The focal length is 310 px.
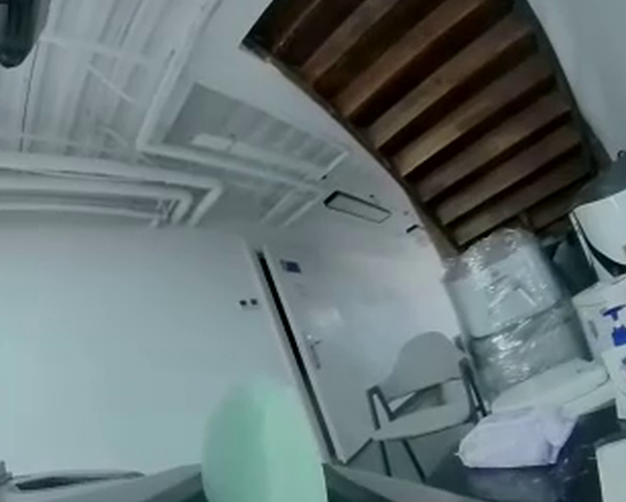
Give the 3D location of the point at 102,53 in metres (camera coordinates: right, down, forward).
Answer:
(-1.034, -1.091, 1.304)

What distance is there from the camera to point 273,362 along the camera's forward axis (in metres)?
2.24

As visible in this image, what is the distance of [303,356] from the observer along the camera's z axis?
2.39m

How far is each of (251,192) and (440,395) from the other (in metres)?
3.48

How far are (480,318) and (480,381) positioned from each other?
0.31 metres

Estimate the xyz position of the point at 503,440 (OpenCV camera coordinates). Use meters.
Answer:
(0.305, 0.273, 0.388)

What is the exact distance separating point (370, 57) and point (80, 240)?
2.10 metres

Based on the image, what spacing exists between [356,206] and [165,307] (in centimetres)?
229.6

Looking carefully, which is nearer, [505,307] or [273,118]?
[505,307]

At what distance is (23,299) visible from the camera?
1265mm

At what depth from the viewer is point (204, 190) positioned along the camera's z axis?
2.27 metres

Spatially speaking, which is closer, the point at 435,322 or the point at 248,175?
the point at 248,175

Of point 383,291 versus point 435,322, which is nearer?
point 383,291

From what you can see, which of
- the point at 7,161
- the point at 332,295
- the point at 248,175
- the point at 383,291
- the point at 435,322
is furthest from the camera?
the point at 435,322

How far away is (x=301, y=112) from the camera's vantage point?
206.8cm

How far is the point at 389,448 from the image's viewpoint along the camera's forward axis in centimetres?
207.3

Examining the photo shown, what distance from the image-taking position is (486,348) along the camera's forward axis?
1387 mm

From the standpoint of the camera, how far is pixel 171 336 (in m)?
1.79

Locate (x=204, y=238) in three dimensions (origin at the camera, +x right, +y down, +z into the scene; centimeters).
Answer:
(-88.0, -11.8, 243.0)

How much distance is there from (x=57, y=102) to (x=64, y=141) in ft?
0.93

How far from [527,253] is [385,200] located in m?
3.01

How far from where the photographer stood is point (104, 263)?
1731 mm

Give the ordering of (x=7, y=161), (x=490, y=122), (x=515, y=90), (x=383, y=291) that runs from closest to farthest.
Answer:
1. (x=7, y=161)
2. (x=515, y=90)
3. (x=490, y=122)
4. (x=383, y=291)
